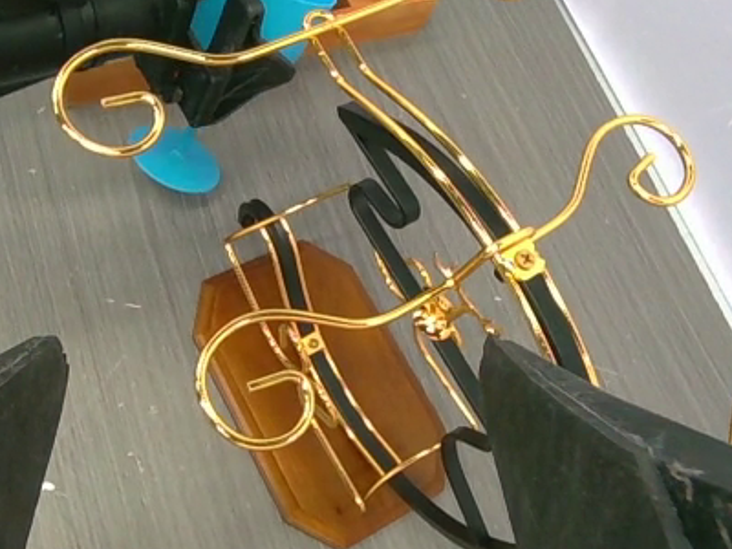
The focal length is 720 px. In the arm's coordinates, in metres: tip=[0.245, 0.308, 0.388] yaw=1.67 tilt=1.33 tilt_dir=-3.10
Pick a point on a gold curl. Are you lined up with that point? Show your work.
Gold curl: pixel (116, 46)
Going straight down, the gripper lands at: (145, 529)
Offset right in the image ~ -0.047 m
Offset up in the image ~ 0.204 m
Image right, in the arm's axes = (cos(yaw), sin(yaw)) = (cos(1.67), sin(1.67)) = (-0.099, 0.995)
Image up, in the arm's axes = (-sin(yaw), cos(yaw)) = (-0.995, -0.099)
Move = offset right * image right + offset up * image up = -0.047 * (-0.099, 0.995) + 0.204 * (-0.995, -0.099) = (-0.198, -0.067) m
New position = tip + move = (0.245, 0.308) + (-0.198, -0.067) = (0.047, 0.241) m
Length of the move = sqrt((-0.198)**2 + (-0.067)**2) = 0.209 m
Lined up (within 0.02 m)? 0.209 >= 0.02, so no
